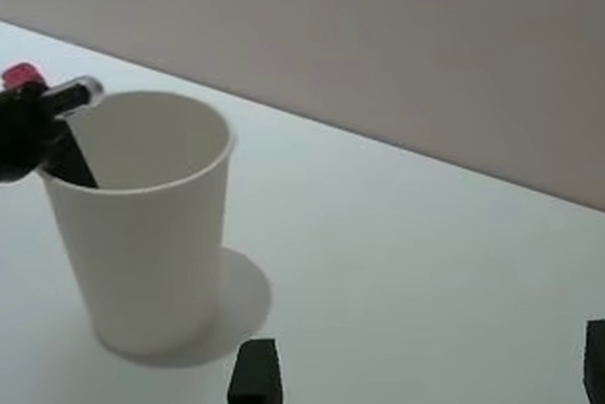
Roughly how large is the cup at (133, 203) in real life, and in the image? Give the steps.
Actual span ≈ 13.0 cm
Opposite edges: (118, 352), (145, 91)
Span in pixels = √((145 - 118)² + (352 - 91)²) = 262 px
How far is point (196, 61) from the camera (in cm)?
60.0
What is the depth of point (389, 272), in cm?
45.2
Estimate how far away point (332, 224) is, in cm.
48.1
